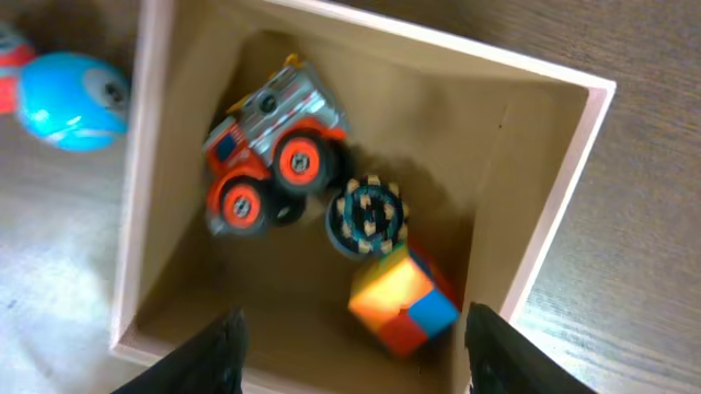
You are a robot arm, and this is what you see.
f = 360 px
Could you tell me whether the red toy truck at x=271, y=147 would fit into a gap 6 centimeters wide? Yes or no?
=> no
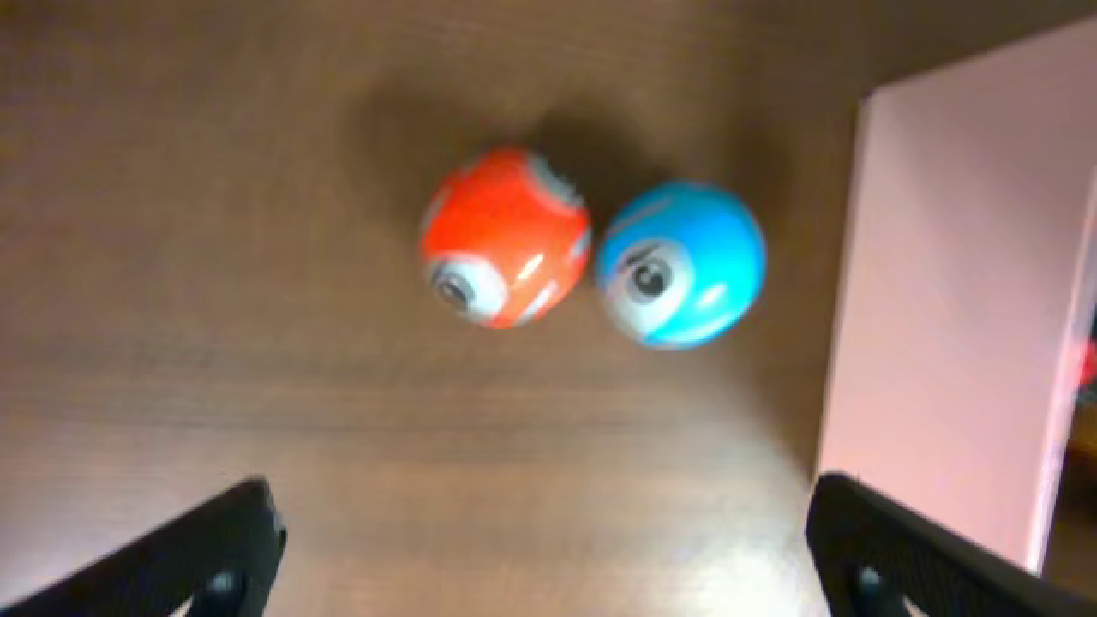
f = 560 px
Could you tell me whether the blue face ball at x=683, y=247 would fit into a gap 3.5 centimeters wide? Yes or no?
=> no
